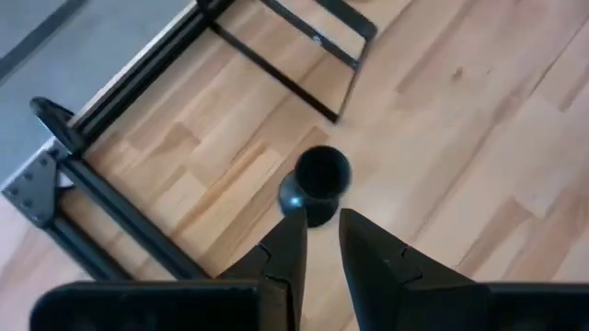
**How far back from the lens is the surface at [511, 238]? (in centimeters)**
~32.4 cm

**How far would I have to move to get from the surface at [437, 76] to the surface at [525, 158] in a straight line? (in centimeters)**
~13.7 cm

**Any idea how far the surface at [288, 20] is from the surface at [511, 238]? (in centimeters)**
~36.0 cm

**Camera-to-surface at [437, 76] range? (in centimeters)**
~35.5 cm

